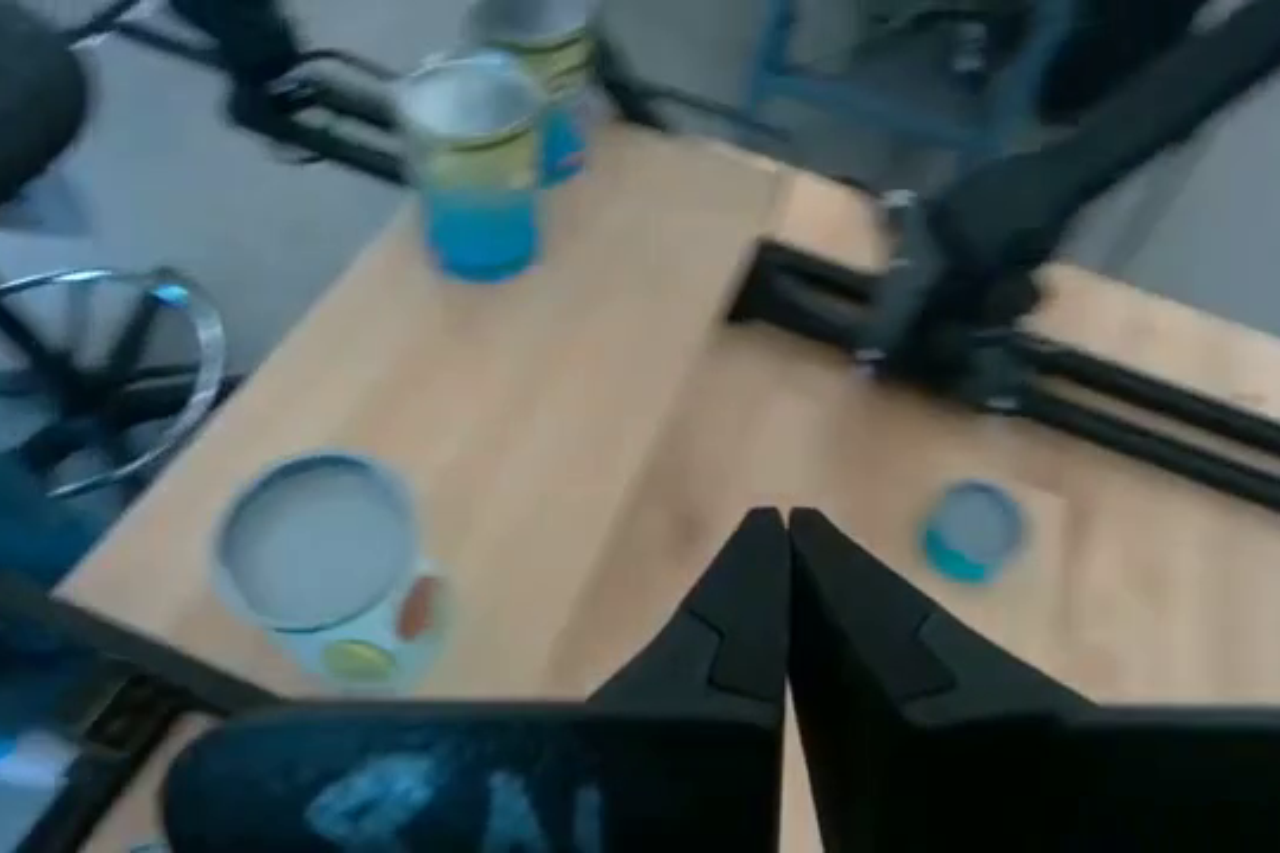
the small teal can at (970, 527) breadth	6.2 cm
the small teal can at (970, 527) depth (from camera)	50.9 cm
